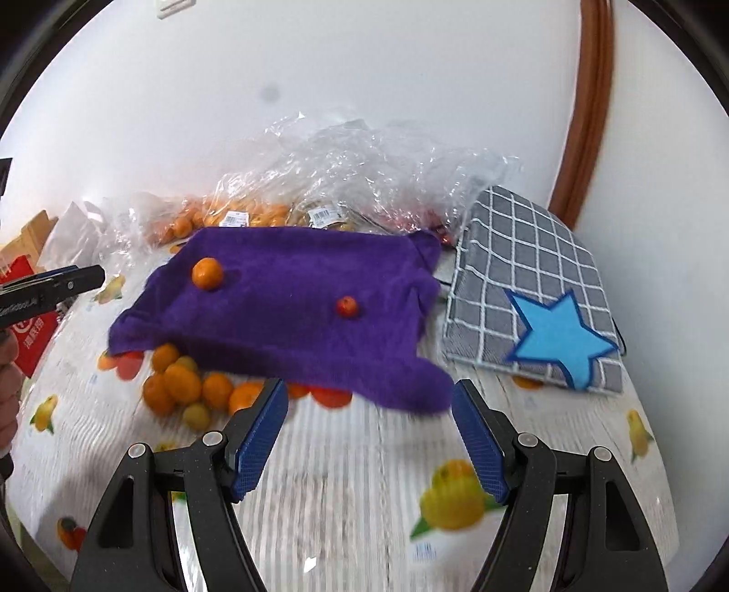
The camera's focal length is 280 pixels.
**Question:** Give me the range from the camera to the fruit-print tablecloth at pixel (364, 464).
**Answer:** Approx. 196 mm.

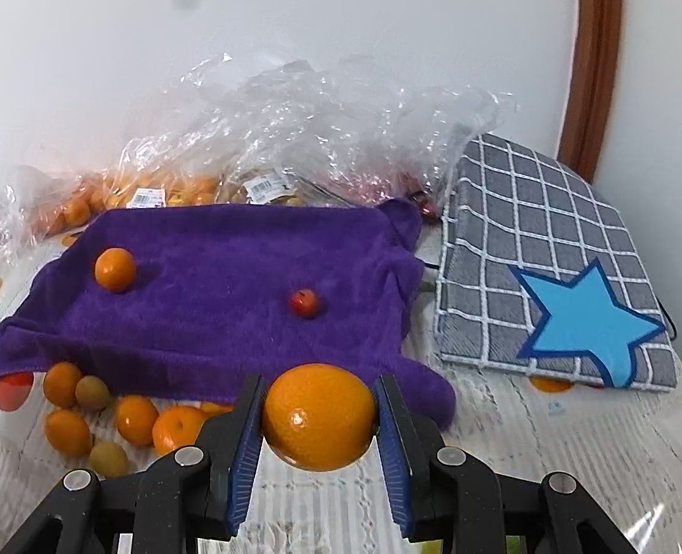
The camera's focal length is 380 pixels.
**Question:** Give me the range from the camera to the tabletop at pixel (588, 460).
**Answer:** Approx. 198 mm.

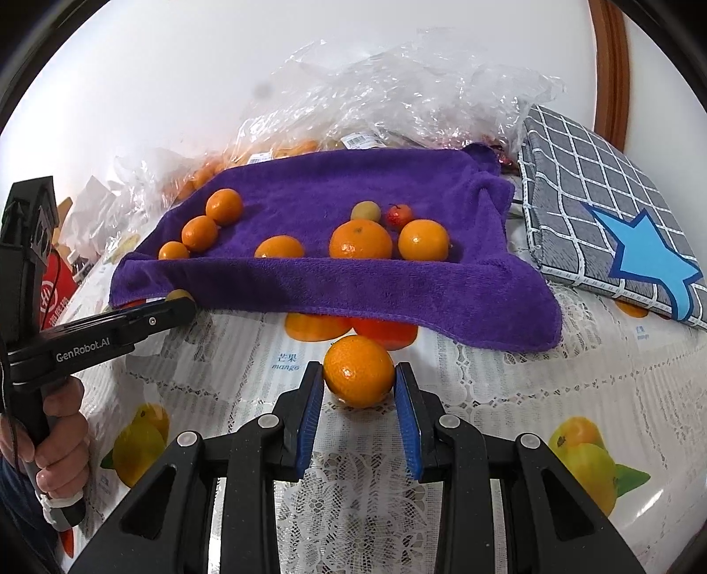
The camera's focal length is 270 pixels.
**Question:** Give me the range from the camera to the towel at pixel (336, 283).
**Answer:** Approx. 151 mm.

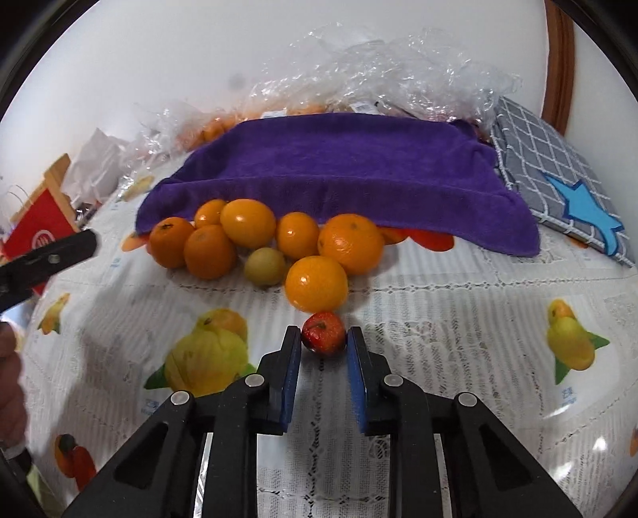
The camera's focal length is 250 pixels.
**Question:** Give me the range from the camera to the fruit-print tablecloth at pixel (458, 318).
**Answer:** Approx. 130 mm.

